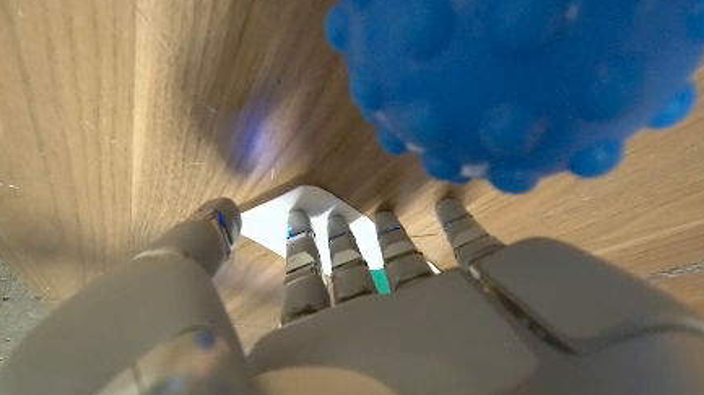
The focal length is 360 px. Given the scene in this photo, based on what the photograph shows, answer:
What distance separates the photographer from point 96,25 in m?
0.104

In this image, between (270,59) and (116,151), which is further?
(116,151)

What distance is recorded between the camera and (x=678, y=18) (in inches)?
1.87

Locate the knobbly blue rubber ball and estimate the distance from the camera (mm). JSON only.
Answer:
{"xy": [542, 30], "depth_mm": 46}

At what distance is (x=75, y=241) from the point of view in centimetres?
25.7

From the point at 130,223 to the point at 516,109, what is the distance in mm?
248

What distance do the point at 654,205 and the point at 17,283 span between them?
0.941 metres

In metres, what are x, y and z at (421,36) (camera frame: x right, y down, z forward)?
(0.009, -0.019, 0.050)

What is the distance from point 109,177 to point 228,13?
0.125 meters

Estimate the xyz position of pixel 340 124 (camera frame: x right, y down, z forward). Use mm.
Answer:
(-5, -26, 145)

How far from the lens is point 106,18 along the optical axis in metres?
0.103

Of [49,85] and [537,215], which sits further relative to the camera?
[537,215]

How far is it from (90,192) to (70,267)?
0.599ft

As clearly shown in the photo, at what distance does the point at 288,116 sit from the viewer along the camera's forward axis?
14.0 cm

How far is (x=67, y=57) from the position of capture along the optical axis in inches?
4.50

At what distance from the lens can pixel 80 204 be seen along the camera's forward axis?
8.06 inches

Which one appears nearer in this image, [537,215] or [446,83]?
[446,83]

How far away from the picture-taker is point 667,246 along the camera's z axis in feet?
0.815
